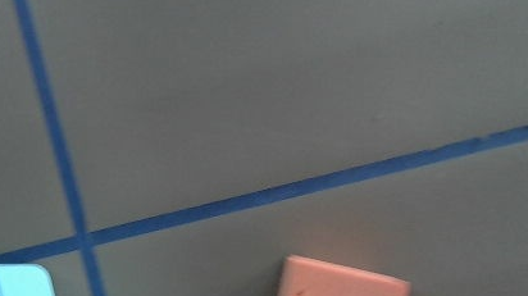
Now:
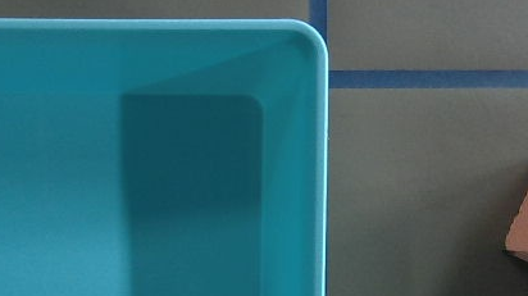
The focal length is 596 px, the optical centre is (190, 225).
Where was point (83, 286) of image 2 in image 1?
out of view
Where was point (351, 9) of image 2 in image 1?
[97, 180]
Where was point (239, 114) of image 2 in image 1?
hidden
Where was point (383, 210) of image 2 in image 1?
out of view
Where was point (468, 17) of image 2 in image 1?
[192, 161]
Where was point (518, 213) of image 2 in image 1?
out of view
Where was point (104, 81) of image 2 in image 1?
out of view
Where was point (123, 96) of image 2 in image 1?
out of view
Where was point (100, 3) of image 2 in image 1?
out of view
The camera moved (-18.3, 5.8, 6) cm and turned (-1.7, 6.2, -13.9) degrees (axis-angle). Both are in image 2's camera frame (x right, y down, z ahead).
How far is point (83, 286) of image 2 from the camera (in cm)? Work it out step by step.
In image 1: out of view, so can't triangulate
Depth ≈ 33.0 cm
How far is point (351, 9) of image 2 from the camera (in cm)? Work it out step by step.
In image 1: (97, 180)
Lens distortion: small
Corrected for the turn = (97, 180) rotated by (1.7, -6.2, 13.9) degrees = (46, 132)
Disparity in x = 46 − 351 = -305 px
Pixels from centre = 46 − 190 = -144 px
Depth = (focal length × move right − pixels from centre × move ahead) ÷ disparity = (596 × (-18.3) − (-144) × 6) ÷ (-305) = (-10906.8 − (-864)) ÷ (-305) = -10042.8 ÷ (-305) = 32.9 cm
